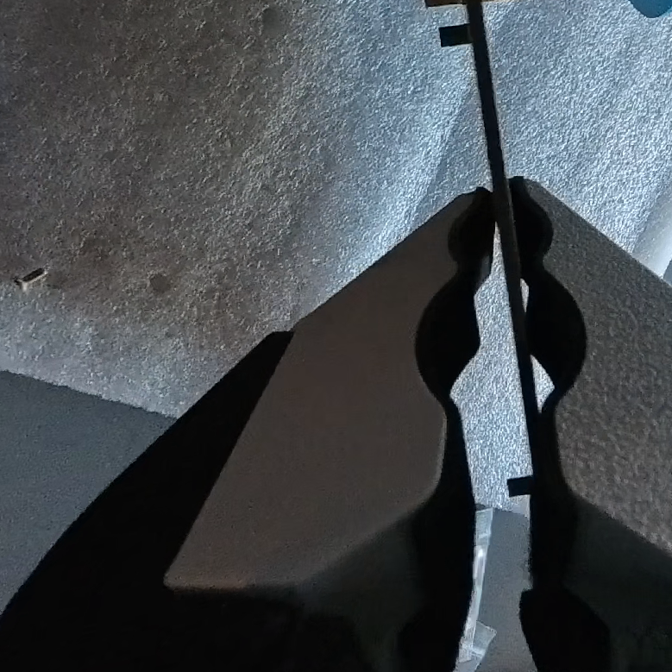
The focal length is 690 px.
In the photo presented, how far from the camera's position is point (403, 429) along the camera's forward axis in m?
0.082

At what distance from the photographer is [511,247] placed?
0.118 metres

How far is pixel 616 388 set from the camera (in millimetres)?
81

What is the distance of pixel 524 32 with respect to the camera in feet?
0.709

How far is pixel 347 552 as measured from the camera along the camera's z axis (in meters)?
0.071

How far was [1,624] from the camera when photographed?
0.245ft

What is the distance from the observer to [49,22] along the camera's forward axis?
0.638ft

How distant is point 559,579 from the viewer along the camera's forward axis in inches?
2.95
